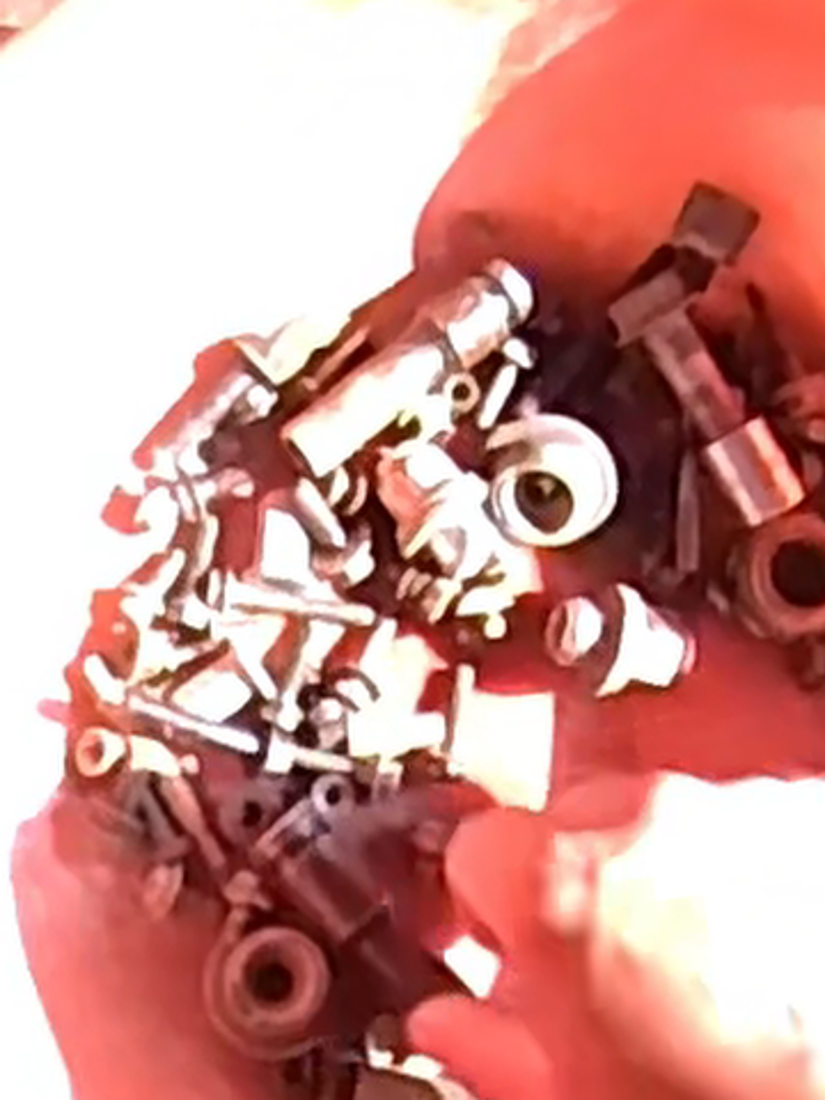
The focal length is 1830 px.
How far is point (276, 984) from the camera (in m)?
0.46
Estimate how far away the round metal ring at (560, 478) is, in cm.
49.0
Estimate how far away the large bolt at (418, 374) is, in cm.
49.3
